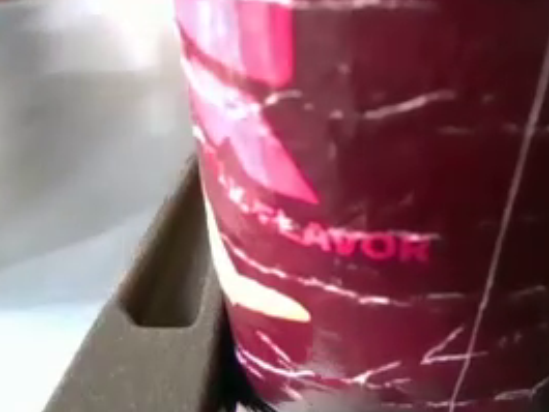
The segment joining the surface at (83, 191) and the surface at (5, 261) has a length of 41 millimetres.
The distance from the surface at (65, 193) to the surface at (85, 36) is 98 millimetres.
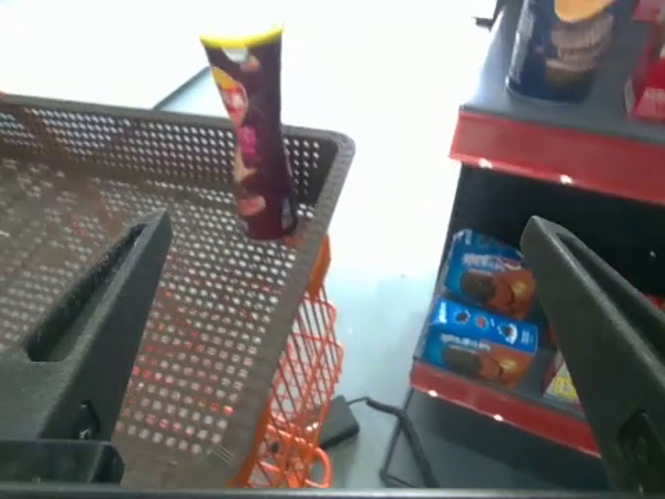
The segment joining the surface at (317, 107) and the surface at (135, 143) has a length of 1825 millimetres.
The distance from the surface at (402, 424) to the surface at (660, 232) is 633 millimetres.
